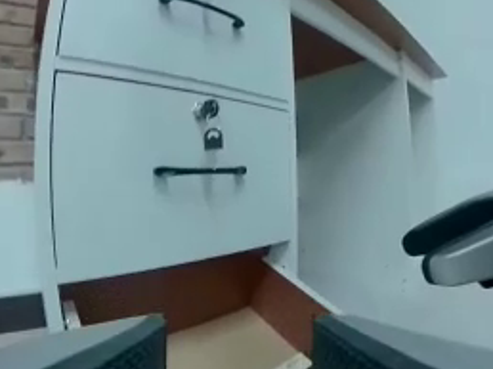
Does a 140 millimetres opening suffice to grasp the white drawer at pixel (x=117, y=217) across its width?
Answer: no
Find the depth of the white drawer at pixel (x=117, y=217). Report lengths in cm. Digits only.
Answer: 25
